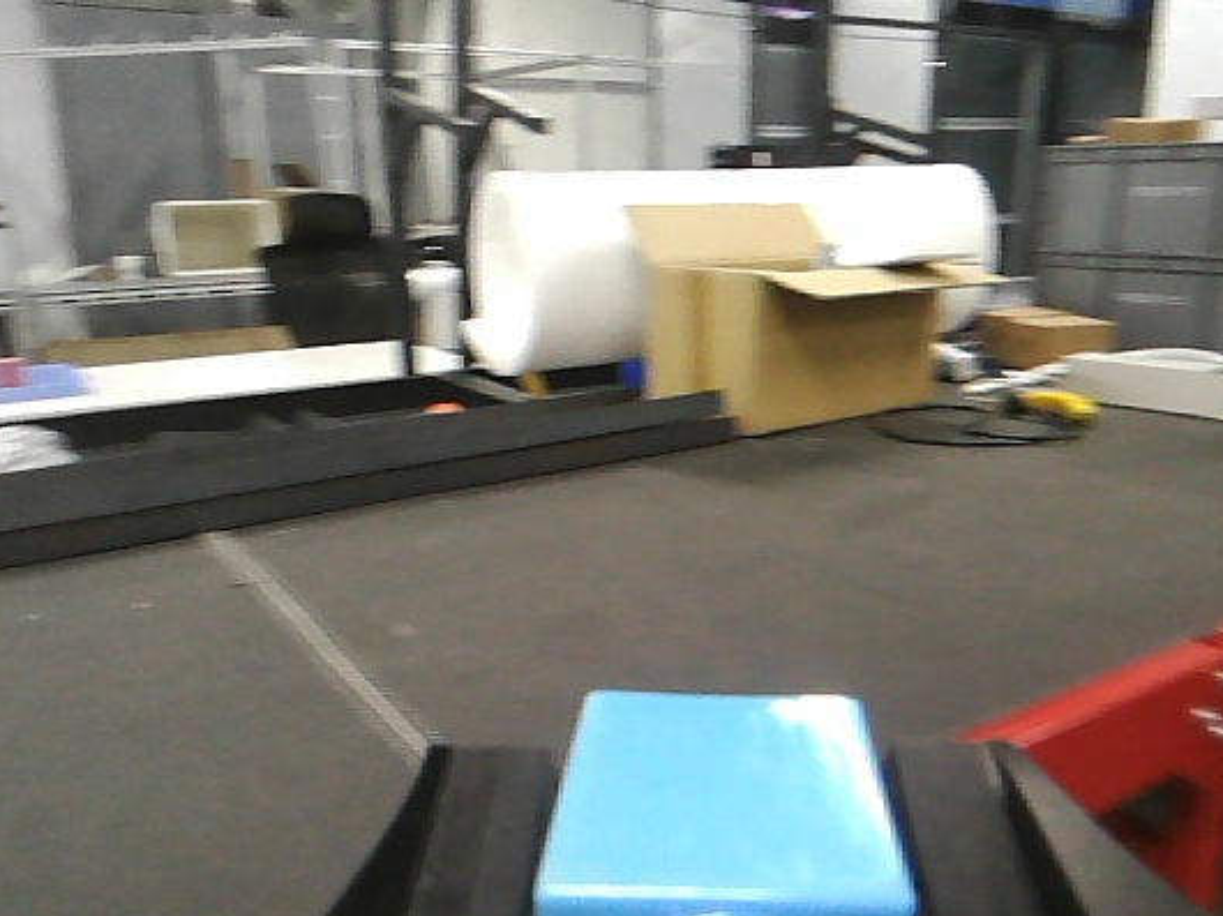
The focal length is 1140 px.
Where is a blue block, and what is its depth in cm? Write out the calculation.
Pixel: (728, 877)
Edges: (534, 899), (917, 899)
Span in the image = 917 - 534 = 383 px
Real span ≈ 3.3 cm
Distance from the camera = focal length * real span / span in the image = 1140 * 3.3 / 383 = 9.8 cm
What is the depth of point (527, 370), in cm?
234.9
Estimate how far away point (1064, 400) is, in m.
2.24
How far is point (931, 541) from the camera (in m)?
1.31
